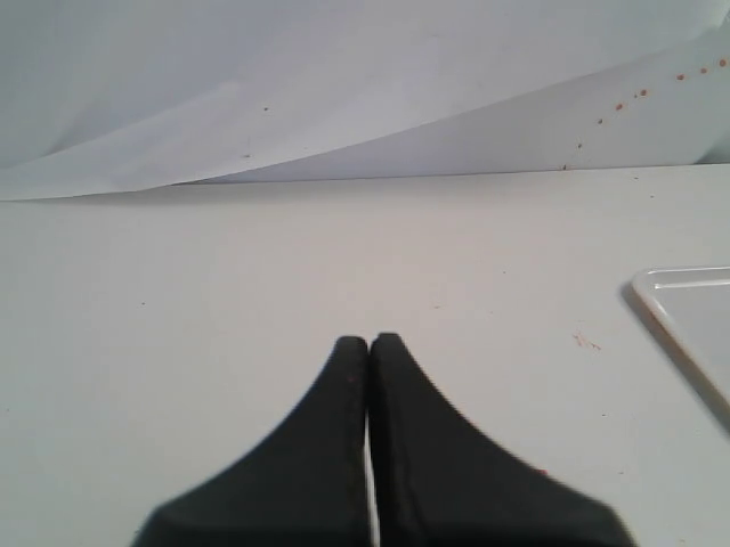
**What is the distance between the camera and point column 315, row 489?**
6.4 centimeters, roughly.

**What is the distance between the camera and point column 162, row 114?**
62.7 centimeters, roughly.

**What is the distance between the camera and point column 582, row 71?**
57.1 centimeters, roughly.

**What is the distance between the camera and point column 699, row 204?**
59.6 centimeters, roughly.

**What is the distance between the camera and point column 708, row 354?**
39.2 centimeters, roughly.

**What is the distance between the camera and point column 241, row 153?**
64.7 centimeters, roughly.

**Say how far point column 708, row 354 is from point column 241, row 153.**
Around 49.2 centimeters.

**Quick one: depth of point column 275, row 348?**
Maybe 42.0 centimeters.

